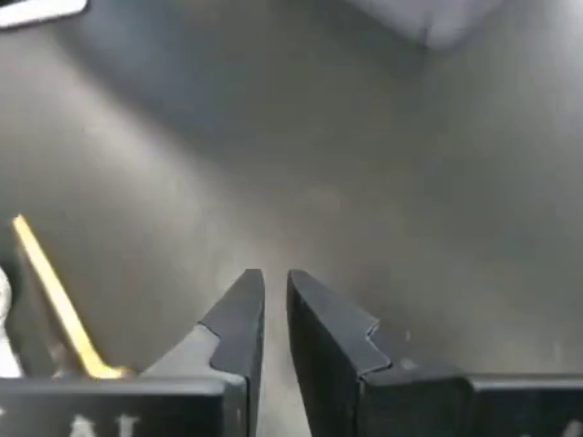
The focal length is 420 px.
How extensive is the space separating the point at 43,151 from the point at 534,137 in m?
0.330

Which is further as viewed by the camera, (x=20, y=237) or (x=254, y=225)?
(x=20, y=237)

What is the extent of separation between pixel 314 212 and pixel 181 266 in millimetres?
91

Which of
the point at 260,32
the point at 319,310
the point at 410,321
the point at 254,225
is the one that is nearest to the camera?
the point at 319,310

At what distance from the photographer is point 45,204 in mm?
296

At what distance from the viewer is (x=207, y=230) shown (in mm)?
266

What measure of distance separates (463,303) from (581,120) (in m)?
0.115

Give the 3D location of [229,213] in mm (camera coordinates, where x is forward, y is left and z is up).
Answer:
(266, 40, 3)

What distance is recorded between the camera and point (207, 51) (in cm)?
29.8

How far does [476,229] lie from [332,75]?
0.127 m

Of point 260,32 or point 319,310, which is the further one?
point 260,32

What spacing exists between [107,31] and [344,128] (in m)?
0.210

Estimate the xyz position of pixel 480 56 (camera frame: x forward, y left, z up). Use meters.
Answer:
(0.259, -0.109, 0.095)

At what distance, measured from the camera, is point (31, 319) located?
0.277 m

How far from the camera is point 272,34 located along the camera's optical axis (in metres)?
0.291

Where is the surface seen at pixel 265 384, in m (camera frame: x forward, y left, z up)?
(0.238, 0.015, -0.094)

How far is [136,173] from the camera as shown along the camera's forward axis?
286 millimetres

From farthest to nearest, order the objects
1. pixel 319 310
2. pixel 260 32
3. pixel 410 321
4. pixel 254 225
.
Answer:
pixel 260 32, pixel 254 225, pixel 410 321, pixel 319 310

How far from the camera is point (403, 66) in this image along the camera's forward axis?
10.50 inches

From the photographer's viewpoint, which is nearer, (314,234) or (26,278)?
(314,234)

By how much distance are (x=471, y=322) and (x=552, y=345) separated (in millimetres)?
36

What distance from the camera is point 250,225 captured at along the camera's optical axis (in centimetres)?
26.2

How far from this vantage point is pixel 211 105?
28.7 cm
